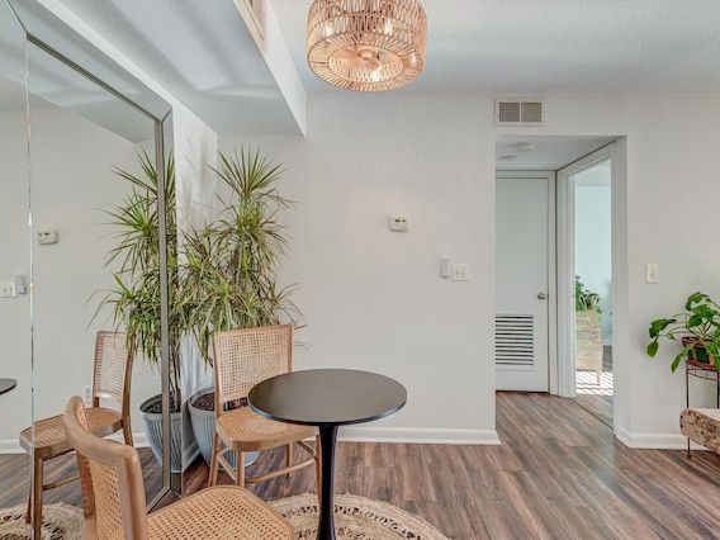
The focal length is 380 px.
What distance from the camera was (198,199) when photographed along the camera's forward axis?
2422 millimetres

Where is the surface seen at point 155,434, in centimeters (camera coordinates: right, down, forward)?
(-102, 82, 188)

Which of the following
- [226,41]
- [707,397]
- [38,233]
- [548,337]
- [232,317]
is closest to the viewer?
[38,233]

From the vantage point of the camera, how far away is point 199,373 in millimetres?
2470

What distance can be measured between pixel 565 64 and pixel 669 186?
1183 mm

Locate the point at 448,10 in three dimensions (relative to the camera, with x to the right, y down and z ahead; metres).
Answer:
(0.41, -1.21, 1.79)

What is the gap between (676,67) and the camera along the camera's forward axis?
2.30 m

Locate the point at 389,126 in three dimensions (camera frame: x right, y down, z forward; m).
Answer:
(0.21, -1.00, 2.65)

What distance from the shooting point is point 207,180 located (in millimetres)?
2535

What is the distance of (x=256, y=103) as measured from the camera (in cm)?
215

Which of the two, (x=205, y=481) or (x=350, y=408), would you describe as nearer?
(x=350, y=408)

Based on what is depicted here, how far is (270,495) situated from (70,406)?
4.47 ft

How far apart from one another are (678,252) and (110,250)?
11.1 feet

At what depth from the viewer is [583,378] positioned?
4.26 metres

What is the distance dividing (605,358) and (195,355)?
510 cm

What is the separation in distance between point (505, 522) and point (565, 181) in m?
2.90

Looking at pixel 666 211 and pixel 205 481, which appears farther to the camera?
pixel 666 211

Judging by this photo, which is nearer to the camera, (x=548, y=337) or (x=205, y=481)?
(x=205, y=481)

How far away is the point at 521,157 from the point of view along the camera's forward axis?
3.24m

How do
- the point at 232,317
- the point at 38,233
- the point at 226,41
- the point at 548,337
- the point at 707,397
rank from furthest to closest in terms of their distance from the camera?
1. the point at 548,337
2. the point at 707,397
3. the point at 232,317
4. the point at 226,41
5. the point at 38,233

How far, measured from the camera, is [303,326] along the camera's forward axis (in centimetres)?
262

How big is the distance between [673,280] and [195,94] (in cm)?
325

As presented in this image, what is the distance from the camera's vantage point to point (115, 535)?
0.87 m
